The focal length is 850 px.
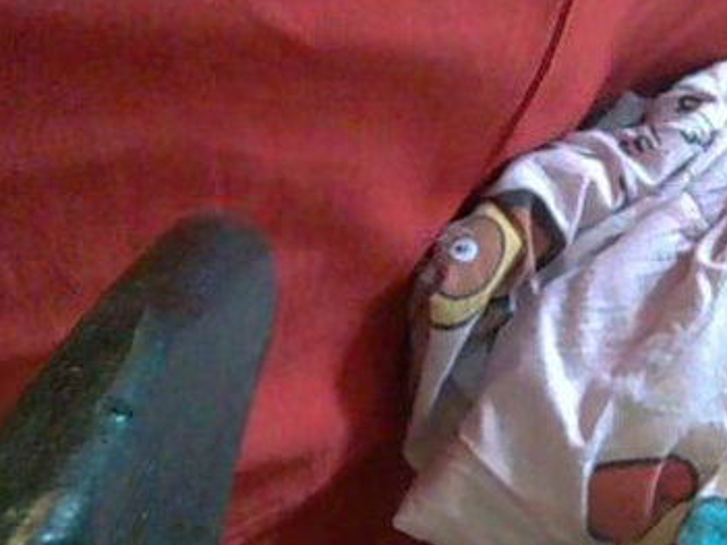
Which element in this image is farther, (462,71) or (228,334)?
(462,71)

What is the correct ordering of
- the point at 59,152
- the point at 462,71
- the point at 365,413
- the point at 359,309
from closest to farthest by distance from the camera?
the point at 59,152 < the point at 462,71 < the point at 359,309 < the point at 365,413

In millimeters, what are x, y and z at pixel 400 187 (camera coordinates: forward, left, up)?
(280, -12, 29)

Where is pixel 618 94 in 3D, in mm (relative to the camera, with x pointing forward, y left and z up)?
(486, -153, 108)

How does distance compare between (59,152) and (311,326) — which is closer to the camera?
(59,152)

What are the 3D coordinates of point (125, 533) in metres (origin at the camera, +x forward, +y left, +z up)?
(0.067, 0.018, -0.020)

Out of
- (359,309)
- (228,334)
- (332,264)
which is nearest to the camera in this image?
(228,334)

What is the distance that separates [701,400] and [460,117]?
19.2cm

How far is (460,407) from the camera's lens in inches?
15.54

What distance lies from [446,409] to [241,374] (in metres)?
0.32

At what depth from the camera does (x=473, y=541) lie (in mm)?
385

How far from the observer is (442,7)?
0.21 m

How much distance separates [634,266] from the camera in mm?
393

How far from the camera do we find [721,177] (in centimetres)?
41.9

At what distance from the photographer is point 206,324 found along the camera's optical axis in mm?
80

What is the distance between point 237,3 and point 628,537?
0.32m

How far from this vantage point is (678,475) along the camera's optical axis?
0.37 m

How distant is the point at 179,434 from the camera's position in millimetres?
75

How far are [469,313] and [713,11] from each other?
24.6cm

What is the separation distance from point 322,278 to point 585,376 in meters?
0.15

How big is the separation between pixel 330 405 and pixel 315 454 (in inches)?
0.99

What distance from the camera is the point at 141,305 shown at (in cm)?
7.8

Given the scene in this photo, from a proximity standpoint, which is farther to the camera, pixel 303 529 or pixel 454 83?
pixel 303 529
